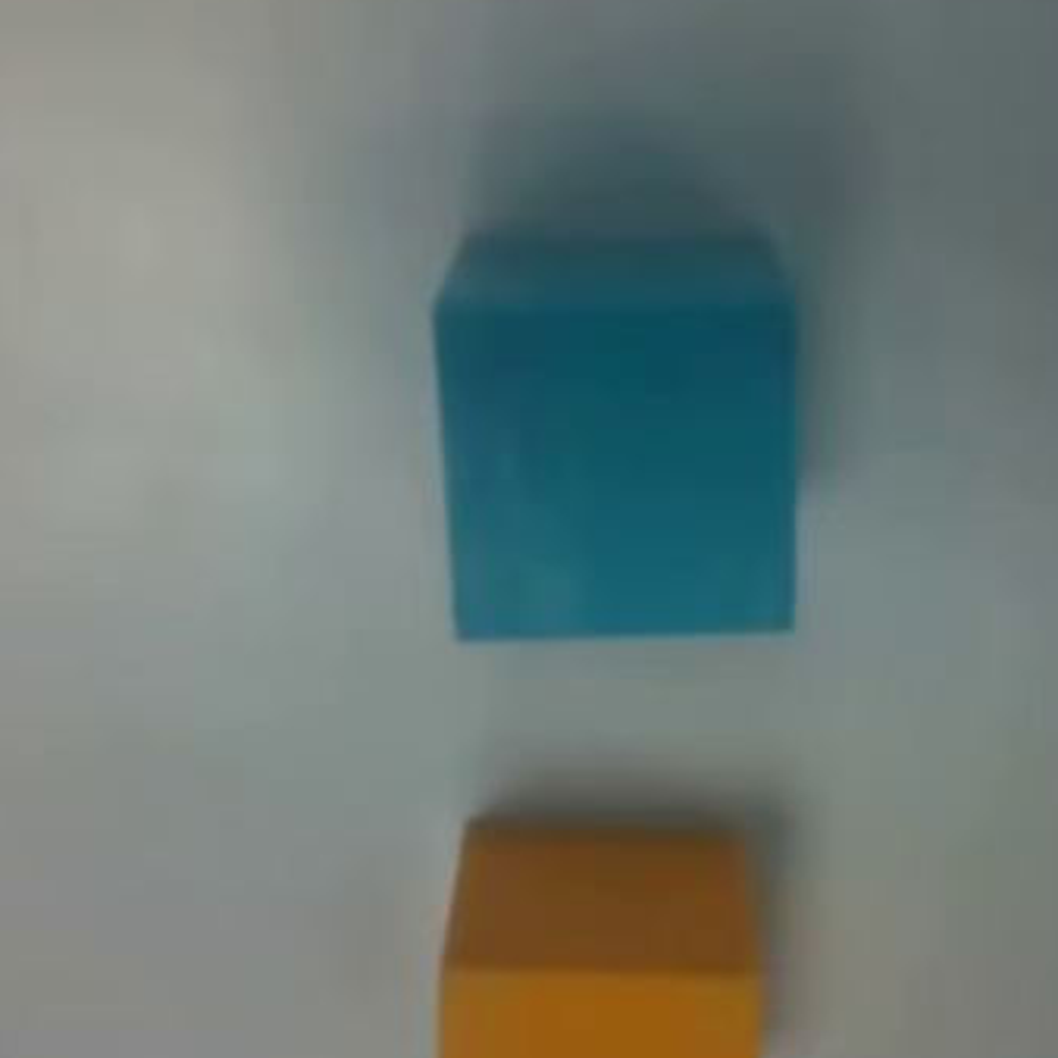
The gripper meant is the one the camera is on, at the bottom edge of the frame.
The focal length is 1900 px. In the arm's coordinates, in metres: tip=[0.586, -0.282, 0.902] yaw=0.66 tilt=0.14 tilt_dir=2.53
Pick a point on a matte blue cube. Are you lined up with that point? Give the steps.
Matte blue cube: pixel (618, 374)
Spot straight below the gripper: (631, 581)
Offset right in the image ~ -0.002 m
Offset up in the image ~ 0.024 m
Image right, in the arm's axes = (cos(yaw), sin(yaw)) = (cos(0.66), sin(0.66)) = (0.790, 0.613)
Image up, in the arm's axes = (-sin(yaw), cos(yaw)) = (-0.613, 0.790)
Move = offset right * image right + offset up * image up = -0.002 * (0.790, 0.613) + 0.024 * (-0.613, 0.790) = (-0.016, 0.018) m
Goal = tip + move = (0.586, -0.282) + (-0.016, 0.018) = (0.570, -0.264) m
Length of the move = sqrt((-0.016)**2 + 0.018**2) = 0.024 m
Lined up (within 0.02 m)? 0.024 >= 0.02, so no
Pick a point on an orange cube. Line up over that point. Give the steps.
Orange cube: pixel (605, 959)
Spot straight below the gripper: (631, 581)
Offset right in the image ~ -0.002 m
Offset up in the image ~ -0.052 m
Image right, in the arm's axes = (cos(yaw), sin(yaw)) = (cos(0.66), sin(0.66)) = (0.790, 0.613)
Image up, in the arm's axes = (-sin(yaw), cos(yaw)) = (-0.613, 0.790)
Move = offset right * image right + offset up * image up = -0.002 * (0.790, 0.613) + (-0.052) * (-0.613, 0.790) = (0.030, -0.042) m
Goal = tip + move = (0.586, -0.282) + (0.030, -0.042) = (0.616, -0.324) m
Length of the move = sqrt(0.030**2 + (-0.042)**2) = 0.052 m
Lined up to begin with (within 0.02 m)? 0.052 >= 0.02, so no
